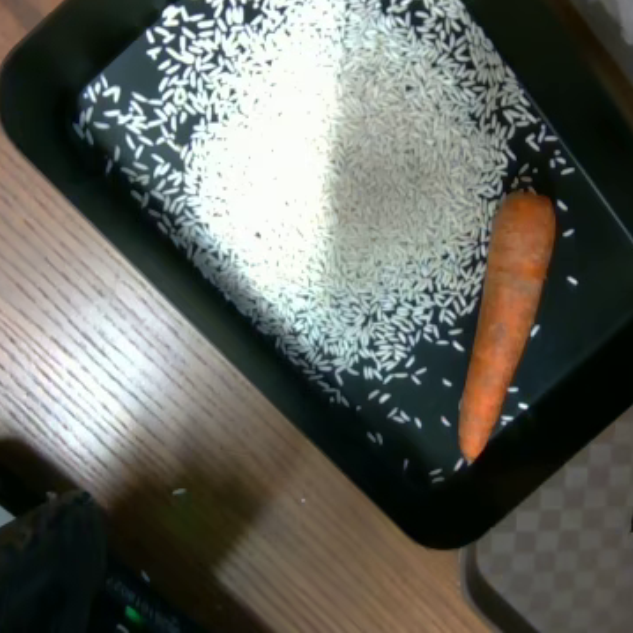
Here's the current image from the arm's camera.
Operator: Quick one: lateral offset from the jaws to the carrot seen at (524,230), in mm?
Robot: 69 mm right
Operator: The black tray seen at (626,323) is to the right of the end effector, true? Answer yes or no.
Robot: yes
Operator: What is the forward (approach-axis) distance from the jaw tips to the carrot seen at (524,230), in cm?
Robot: 17.0 cm
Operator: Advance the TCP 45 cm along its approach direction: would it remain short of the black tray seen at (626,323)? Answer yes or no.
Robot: no
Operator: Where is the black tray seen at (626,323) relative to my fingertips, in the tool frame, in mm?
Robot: 134 mm right, 59 mm down, 190 mm forward
